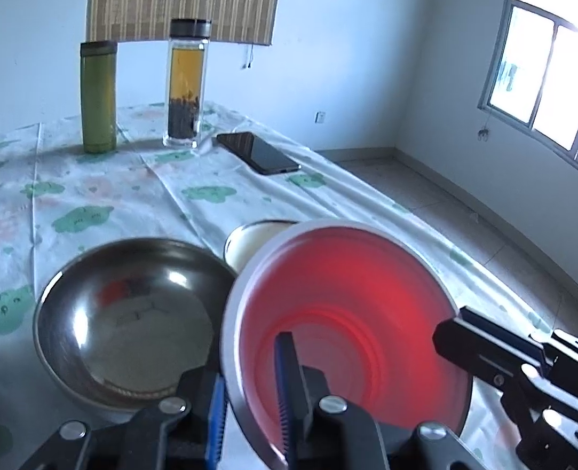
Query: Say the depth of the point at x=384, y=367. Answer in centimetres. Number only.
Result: 15.8
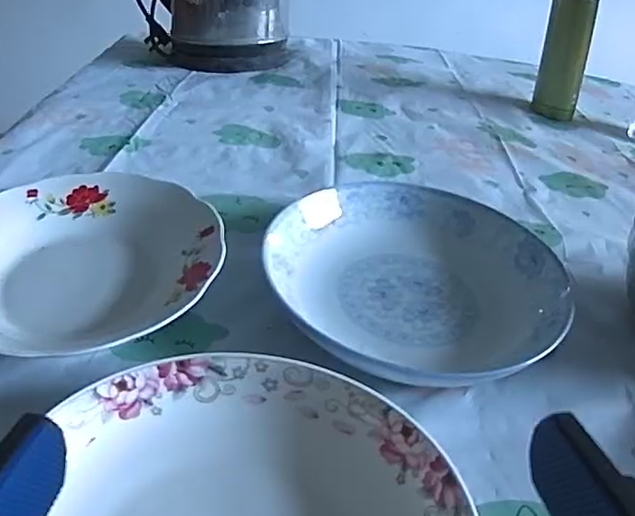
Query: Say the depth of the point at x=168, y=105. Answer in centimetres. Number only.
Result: 55.7
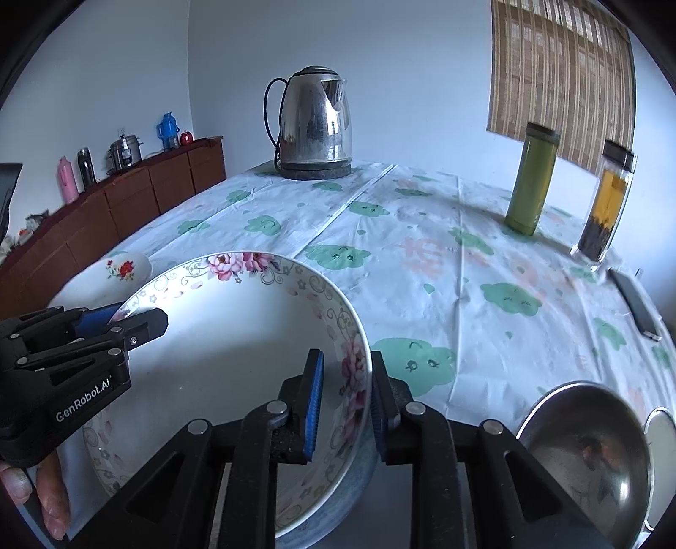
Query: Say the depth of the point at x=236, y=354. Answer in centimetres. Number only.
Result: 15.2
